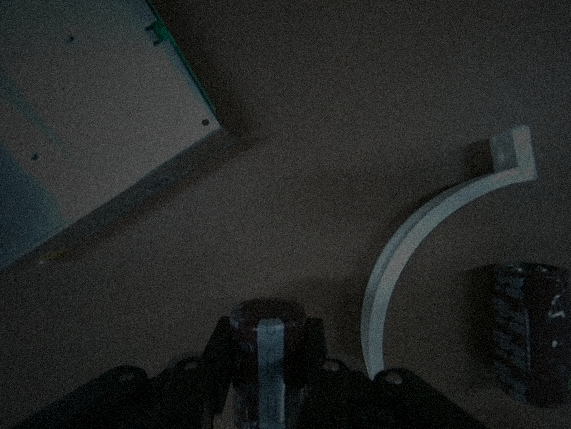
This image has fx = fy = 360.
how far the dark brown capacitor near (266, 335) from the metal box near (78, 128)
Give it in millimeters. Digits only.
120

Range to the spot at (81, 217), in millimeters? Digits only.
160

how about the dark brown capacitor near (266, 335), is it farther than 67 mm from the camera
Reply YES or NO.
YES

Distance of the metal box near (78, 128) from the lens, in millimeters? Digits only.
157

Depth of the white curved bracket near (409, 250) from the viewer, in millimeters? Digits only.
162

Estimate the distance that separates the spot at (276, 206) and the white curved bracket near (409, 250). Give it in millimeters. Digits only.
71

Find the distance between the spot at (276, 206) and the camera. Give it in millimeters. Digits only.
191

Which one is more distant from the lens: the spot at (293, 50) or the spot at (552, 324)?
spot at (293, 50)

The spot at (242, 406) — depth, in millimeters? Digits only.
133

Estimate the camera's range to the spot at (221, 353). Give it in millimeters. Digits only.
130

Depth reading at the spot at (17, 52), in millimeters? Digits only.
156

